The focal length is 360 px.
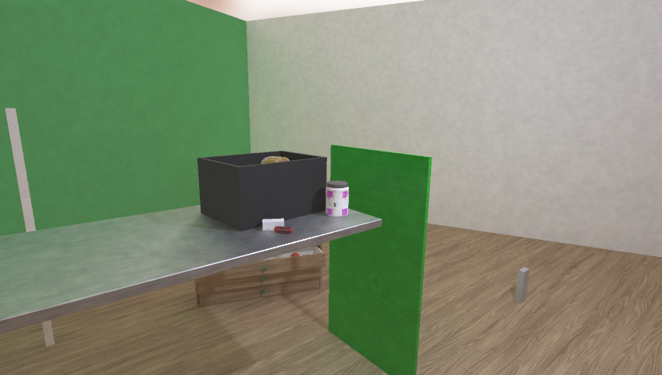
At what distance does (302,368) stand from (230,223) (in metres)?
1.05

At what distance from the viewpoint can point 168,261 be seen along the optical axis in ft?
3.19

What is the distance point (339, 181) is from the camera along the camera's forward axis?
4.683 feet

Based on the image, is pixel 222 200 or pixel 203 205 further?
pixel 203 205

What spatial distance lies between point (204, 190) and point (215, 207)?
9.1 cm

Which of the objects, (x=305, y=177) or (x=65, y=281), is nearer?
(x=65, y=281)

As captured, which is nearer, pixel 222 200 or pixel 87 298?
pixel 87 298

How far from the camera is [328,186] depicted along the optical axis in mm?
1391

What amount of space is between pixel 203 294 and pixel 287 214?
1.43 meters

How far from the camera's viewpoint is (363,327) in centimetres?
195.1

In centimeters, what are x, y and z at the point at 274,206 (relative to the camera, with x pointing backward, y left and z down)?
(-130.0, 20.4, 6.9)

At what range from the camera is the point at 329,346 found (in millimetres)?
2059

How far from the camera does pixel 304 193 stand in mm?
1391

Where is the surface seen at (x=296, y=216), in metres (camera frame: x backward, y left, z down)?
(-1.381, 0.133, 0.109)

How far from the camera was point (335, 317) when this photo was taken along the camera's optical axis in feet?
7.01

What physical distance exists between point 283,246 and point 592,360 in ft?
6.42

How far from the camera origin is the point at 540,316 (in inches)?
94.02
